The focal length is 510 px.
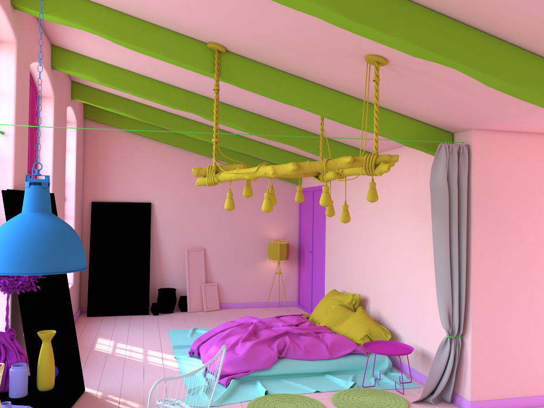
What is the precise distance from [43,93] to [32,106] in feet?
1.06

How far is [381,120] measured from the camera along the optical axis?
536 cm

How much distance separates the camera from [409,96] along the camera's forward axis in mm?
4837

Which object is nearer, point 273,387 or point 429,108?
point 429,108

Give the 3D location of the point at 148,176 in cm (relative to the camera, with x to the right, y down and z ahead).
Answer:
(-251, -55, 1030)

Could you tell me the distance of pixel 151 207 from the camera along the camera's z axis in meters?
10.3

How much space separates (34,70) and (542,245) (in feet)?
20.3

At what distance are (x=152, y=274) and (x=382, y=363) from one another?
5435 mm

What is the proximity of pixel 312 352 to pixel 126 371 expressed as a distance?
92.8 inches

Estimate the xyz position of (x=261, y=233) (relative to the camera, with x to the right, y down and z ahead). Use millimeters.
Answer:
(-221, 644, 10870)

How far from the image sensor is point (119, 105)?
8387 millimetres

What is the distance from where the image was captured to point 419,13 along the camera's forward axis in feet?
10.6

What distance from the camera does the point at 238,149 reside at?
8.87 meters

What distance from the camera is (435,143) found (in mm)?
5518

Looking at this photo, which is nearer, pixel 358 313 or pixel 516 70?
pixel 516 70

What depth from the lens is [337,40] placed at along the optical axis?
13.4 ft

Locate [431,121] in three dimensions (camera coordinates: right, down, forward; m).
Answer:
(1.70, -0.88, 5.39)

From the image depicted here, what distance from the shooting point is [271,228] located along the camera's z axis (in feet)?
35.8

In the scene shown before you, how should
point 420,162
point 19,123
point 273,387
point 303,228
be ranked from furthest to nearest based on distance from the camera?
point 303,228 > point 420,162 > point 273,387 > point 19,123

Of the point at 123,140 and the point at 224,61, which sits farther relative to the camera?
the point at 123,140

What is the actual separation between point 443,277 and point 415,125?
1643 mm

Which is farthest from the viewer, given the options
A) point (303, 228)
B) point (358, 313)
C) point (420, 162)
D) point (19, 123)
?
point (303, 228)

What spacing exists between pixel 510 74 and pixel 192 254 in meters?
7.93
